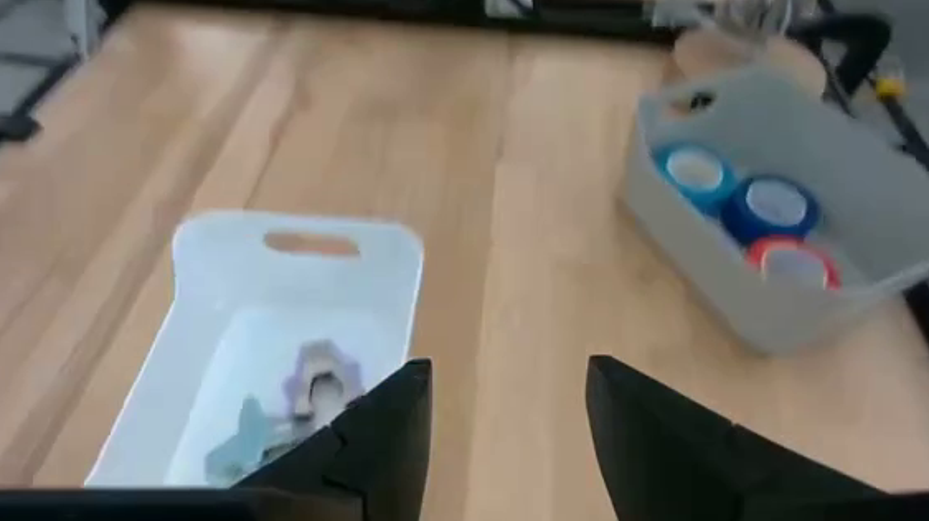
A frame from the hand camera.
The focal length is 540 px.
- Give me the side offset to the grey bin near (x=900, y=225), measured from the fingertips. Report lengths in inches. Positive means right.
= +11.6
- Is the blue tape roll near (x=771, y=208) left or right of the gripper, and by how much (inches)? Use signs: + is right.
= +8.8
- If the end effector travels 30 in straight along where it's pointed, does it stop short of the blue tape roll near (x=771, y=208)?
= no
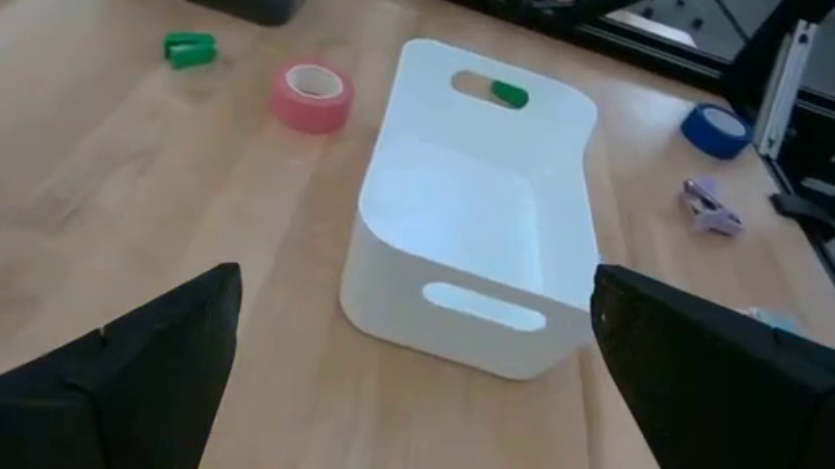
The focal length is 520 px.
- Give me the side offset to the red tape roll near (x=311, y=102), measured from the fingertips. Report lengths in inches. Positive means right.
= -1.9
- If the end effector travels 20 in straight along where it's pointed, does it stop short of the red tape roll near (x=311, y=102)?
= no
